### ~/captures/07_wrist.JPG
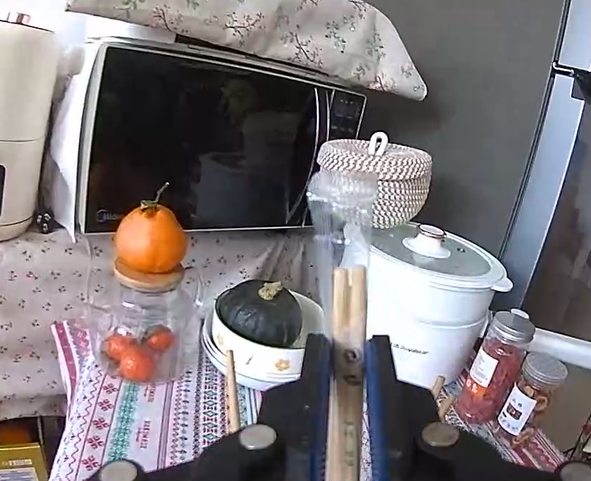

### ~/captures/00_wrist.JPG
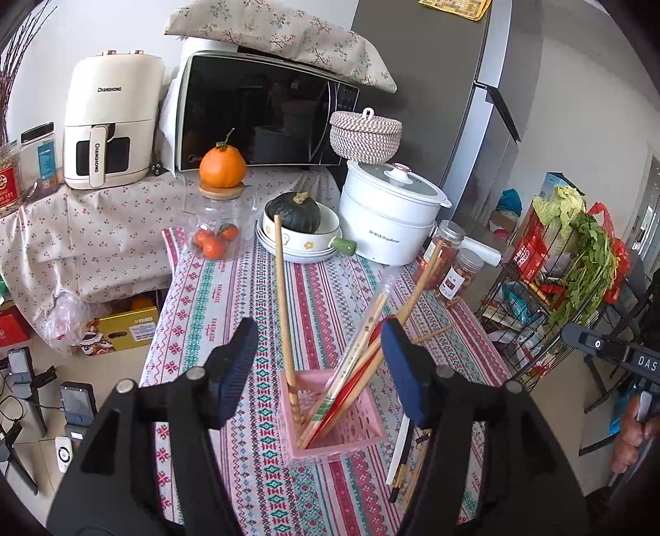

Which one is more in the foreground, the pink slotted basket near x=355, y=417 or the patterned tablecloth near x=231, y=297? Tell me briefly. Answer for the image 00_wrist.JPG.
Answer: The pink slotted basket, I think.
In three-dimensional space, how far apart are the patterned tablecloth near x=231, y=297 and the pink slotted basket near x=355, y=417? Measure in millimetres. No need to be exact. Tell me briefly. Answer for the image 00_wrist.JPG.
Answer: Straight line: 258 mm.
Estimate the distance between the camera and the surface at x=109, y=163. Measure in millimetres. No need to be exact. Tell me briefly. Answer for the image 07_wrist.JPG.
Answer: Roughly 535 mm.
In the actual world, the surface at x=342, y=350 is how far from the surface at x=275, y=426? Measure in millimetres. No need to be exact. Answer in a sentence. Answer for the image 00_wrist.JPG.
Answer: My estimate is 150 mm.
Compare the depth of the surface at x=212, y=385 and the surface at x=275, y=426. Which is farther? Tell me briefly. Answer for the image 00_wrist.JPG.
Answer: the surface at x=275, y=426
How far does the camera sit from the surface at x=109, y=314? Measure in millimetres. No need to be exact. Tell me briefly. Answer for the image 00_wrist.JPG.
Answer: 456 mm, roughly.
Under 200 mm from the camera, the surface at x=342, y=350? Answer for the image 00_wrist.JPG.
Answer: No
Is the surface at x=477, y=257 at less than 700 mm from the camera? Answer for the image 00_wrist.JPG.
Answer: Yes
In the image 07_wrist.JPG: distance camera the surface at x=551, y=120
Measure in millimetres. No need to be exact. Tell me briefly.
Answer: Approximately 656 mm.
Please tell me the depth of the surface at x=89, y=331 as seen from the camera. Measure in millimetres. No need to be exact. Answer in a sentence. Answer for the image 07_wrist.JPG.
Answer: It's roughly 471 mm from the lens.
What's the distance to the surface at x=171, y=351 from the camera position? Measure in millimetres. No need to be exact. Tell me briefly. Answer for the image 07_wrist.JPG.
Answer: Roughly 504 mm from the viewpoint.
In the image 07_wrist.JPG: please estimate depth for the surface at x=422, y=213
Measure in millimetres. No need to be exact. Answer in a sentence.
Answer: The surface at x=422, y=213 sits about 879 mm away.
